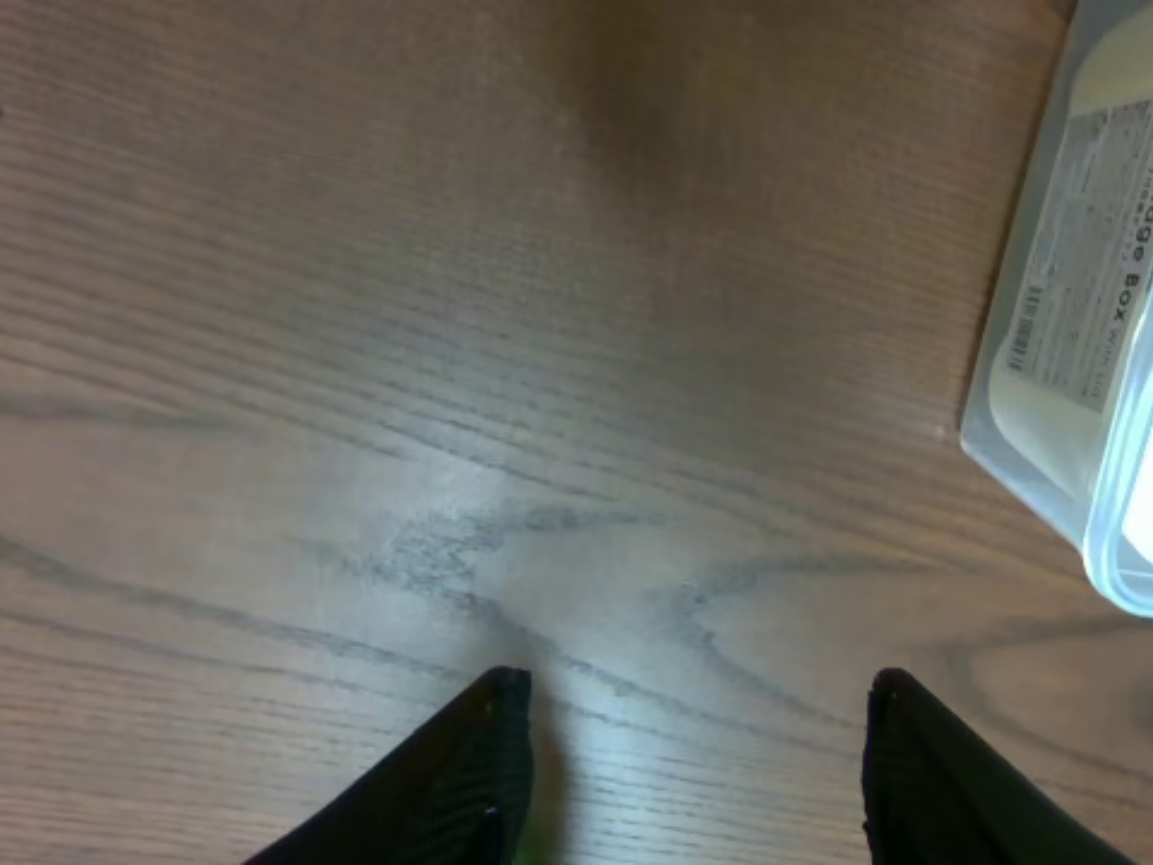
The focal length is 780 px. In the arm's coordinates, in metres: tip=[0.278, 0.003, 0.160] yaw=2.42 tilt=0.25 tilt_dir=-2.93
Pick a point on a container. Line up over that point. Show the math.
Container: at (1125, 239)
Spot straight below the gripper: (602, 410)
Offset right in the image ~ 0.126 m
Offset up in the image ~ 0.059 m
Image right, in the arm's axes = (cos(yaw), sin(yaw)) = (cos(2.42), sin(2.42)) = (-0.751, 0.661)
Image up, in the arm's axes = (-sin(yaw), cos(yaw)) = (-0.661, -0.751)
Move = offset right * image right + offset up * image up = 0.126 * (-0.751, 0.661) + 0.059 * (-0.661, -0.751) = (-0.134, 0.039) m
New position = tip + move = (0.278, 0.003) + (-0.134, 0.039) = (0.144, 0.042) m
Length of the move = sqrt((-0.134)**2 + 0.039**2) = 0.140 m
Lined up before the move (within 0.02 m)? 0.140 >= 0.02, so no
